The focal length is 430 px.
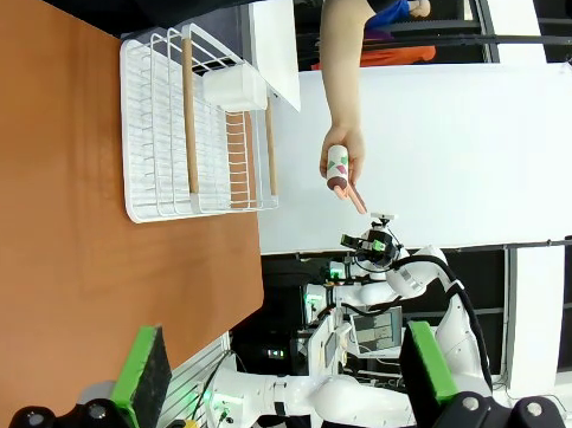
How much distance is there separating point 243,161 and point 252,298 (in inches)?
15.06

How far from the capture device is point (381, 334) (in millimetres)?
2970

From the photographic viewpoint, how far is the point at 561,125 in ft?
5.52

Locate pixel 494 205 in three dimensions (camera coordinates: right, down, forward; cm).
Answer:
(93.8, -4.0, 178.1)

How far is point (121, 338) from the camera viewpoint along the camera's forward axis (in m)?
0.61

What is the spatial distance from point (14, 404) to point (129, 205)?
14.07 inches

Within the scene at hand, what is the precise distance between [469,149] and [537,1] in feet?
8.07

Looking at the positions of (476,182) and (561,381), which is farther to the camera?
(561,381)

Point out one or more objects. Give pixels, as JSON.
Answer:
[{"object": "rack", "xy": [198, 127]}]

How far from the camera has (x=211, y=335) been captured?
90.8 centimetres

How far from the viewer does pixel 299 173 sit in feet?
6.57

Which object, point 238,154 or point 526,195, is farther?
point 526,195

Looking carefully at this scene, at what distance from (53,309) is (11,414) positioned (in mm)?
147

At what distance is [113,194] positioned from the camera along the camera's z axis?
24.21 inches

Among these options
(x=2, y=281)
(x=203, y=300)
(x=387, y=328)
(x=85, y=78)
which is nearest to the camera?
(x=2, y=281)

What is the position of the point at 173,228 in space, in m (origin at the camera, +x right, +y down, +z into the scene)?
(-0.212, 0.028, 0.792)

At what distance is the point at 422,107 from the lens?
6.060 feet

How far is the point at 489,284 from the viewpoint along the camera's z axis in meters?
3.47
